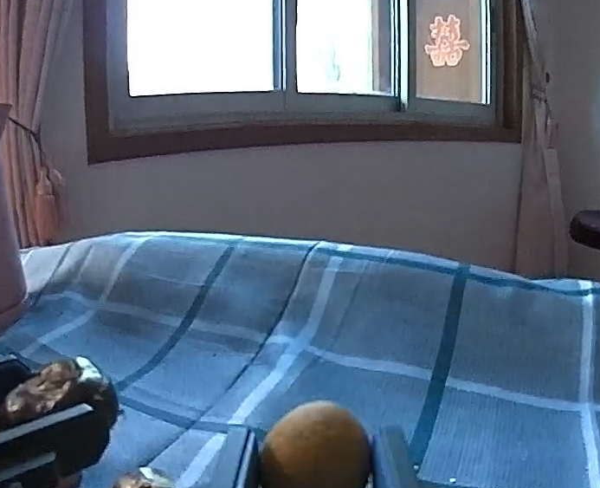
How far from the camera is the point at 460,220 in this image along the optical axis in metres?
2.11

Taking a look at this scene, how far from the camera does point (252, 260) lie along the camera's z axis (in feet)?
1.52

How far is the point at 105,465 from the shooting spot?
10.17 inches

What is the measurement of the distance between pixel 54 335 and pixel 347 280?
251 mm

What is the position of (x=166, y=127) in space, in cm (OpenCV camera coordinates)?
(-34.3, -30.5, 132.3)

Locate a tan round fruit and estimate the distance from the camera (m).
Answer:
(316, 459), 0.107 m

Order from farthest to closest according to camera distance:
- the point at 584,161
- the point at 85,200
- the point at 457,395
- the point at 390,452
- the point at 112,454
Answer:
1. the point at 584,161
2. the point at 85,200
3. the point at 457,395
4. the point at 112,454
5. the point at 390,452

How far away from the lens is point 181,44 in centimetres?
137.5

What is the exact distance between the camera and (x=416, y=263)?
1.375ft

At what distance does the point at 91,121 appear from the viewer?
1.17 metres

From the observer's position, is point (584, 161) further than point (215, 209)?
Yes

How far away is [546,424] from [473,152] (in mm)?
1955

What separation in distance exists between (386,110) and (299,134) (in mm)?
476

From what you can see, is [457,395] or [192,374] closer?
[457,395]

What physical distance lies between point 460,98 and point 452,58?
0.18 m

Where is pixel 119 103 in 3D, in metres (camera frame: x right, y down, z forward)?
(-0.447, -0.359, 1.245)

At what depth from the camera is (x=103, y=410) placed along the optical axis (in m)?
0.14

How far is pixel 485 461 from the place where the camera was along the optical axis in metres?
0.26
